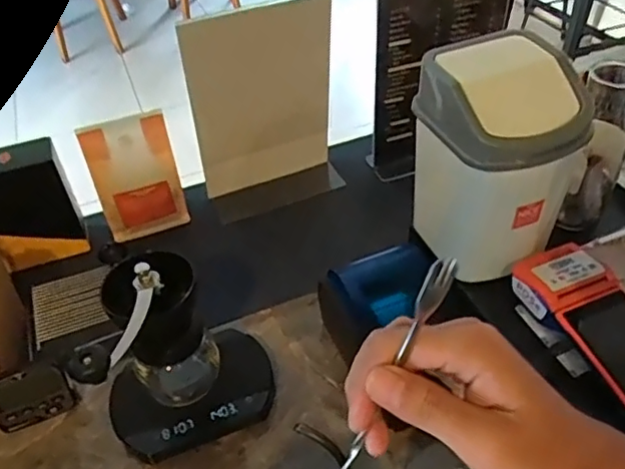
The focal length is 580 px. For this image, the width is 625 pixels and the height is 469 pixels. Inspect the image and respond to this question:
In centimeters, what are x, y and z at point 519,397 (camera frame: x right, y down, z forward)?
(9.4, 7.4, 26.4)

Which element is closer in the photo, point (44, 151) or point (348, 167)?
point (44, 151)

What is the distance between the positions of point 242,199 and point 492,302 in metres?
0.451

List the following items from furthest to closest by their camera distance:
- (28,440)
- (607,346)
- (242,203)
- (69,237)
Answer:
(242,203)
(69,237)
(28,440)
(607,346)

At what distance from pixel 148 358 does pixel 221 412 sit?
107 mm

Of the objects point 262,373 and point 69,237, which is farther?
point 69,237

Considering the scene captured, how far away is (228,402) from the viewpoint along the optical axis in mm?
625

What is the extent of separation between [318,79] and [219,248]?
29.2 cm

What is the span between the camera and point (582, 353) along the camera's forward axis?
0.530 metres

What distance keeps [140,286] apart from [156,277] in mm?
17

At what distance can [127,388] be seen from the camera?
0.632 meters

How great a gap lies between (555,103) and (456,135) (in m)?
0.102

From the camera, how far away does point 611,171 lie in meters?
0.672

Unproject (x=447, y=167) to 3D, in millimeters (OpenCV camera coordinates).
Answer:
(149, -74, 641)

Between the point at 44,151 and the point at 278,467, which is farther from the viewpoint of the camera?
the point at 44,151

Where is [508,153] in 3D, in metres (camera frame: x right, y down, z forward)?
(0.171, -0.071, 0.506)

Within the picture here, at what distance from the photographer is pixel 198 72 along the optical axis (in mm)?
763

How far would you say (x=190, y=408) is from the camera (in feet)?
2.033

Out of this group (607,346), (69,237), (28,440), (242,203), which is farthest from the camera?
(242,203)

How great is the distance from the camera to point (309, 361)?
0.692m

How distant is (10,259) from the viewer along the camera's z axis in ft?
2.634

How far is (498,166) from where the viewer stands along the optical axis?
0.512 metres

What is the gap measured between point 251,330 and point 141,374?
15.9cm
